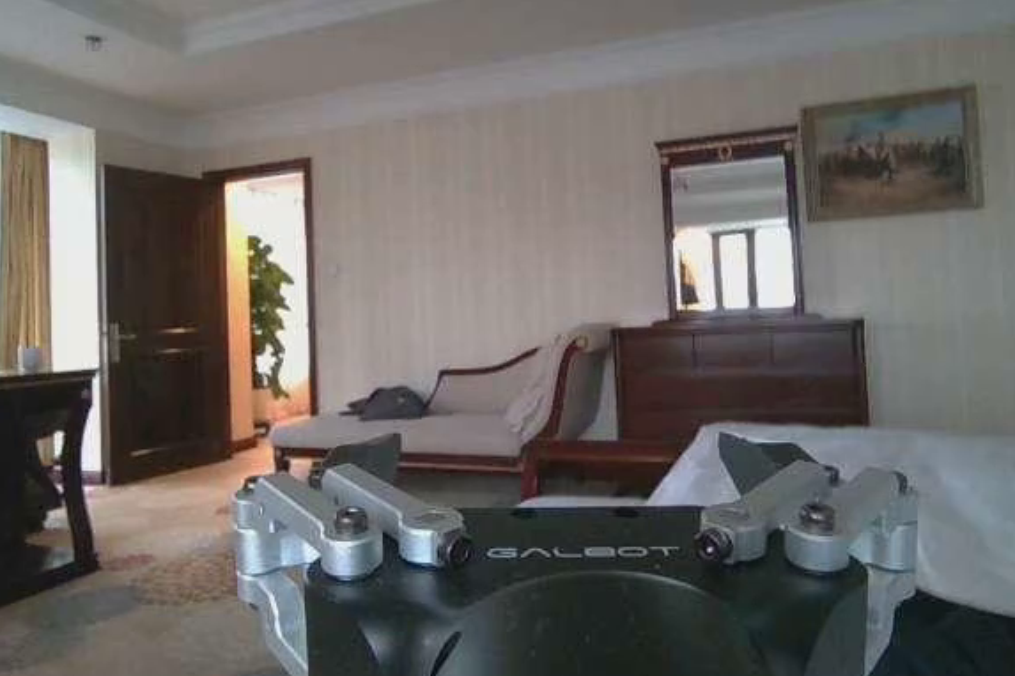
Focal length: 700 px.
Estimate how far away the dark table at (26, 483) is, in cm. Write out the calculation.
Actual size ≈ 79.8 cm
Endpoints: (26, 374), (26, 595)
Size in the image = 595 - 374 = 221 px
Depth = focal length * actual size / size in the image = 700 * 79.8 / 221 = 252.8 cm
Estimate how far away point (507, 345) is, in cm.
418.7
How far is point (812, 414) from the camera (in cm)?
318.7
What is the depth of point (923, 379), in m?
3.450
